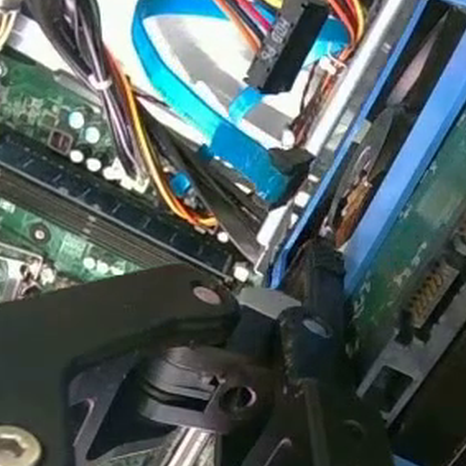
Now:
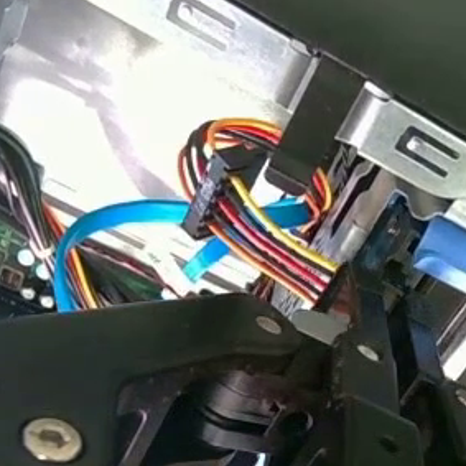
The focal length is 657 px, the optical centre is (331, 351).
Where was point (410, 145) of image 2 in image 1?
out of view
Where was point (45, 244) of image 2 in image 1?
[104, 76]
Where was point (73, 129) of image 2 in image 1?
[124, 0]
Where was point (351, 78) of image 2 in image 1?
out of view
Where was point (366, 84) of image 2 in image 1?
out of view
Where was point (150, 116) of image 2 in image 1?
out of view
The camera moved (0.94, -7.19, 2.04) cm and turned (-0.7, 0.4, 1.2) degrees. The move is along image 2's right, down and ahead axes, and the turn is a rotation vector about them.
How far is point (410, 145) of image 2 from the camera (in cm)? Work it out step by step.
Match in image 1: out of view, so can't triangulate
Depth by eye ≈ 12.3 cm
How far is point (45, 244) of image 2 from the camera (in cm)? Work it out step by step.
Match in image 1: (104, 76)
Lens distortion: small
Without the rotation = (104, 76) rotated by (0.7, -0.4, -1.2) degrees = (92, 71)
Disparity in y = 71 - 244 = -173 px
Pixels from centre = 71 - 351 = -280 px
Depth = (focal length * move down - pixels from centre * move ahead) / disparity = (657 * (-7.19) - (-280) * 2.04) / (-173) = (-4723.83 - (-571.2)) / (-173) = -4152.63 / (-173) = 24.0 cm
